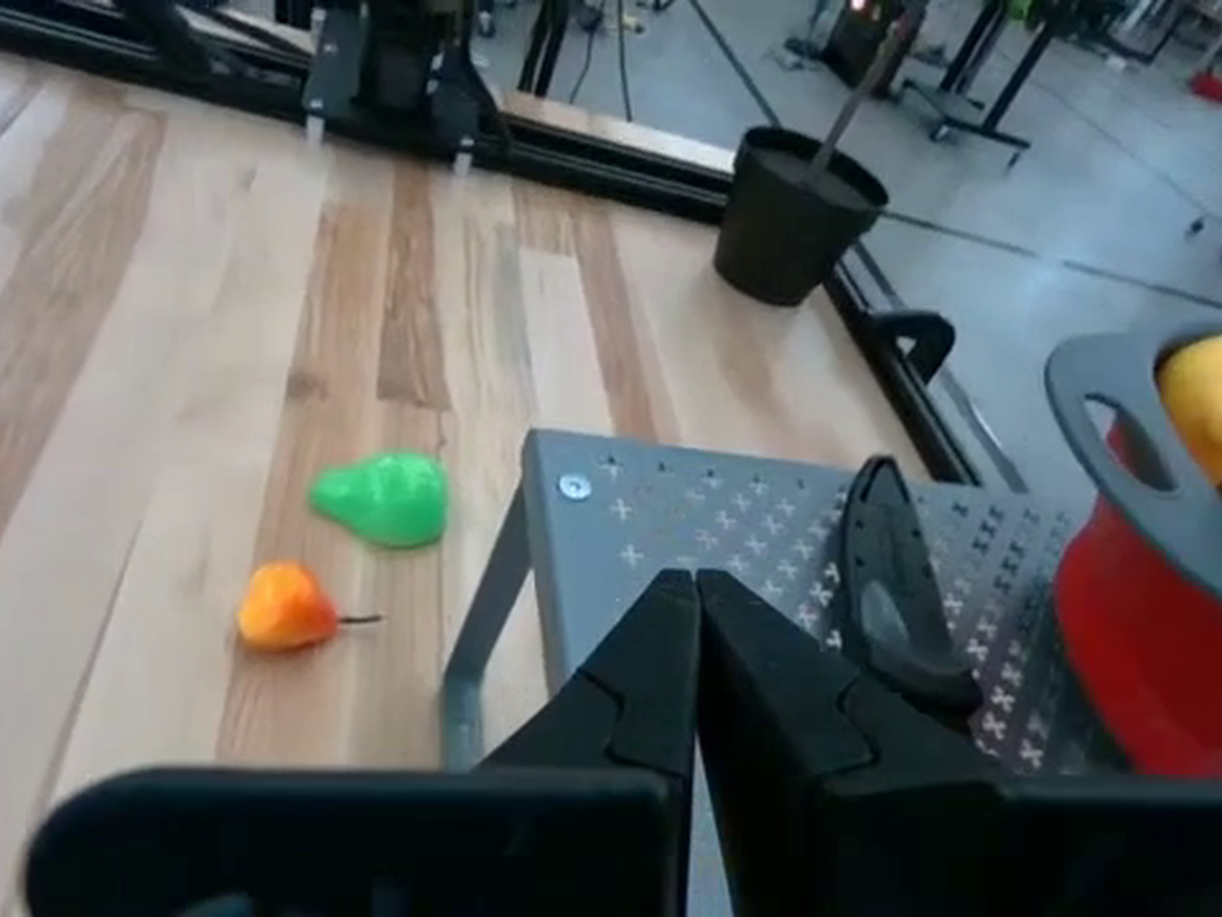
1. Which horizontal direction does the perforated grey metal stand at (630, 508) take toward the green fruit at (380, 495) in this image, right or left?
Left.
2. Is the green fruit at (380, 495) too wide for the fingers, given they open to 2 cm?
Yep.
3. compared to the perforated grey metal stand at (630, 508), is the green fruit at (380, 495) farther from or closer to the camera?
Farther.
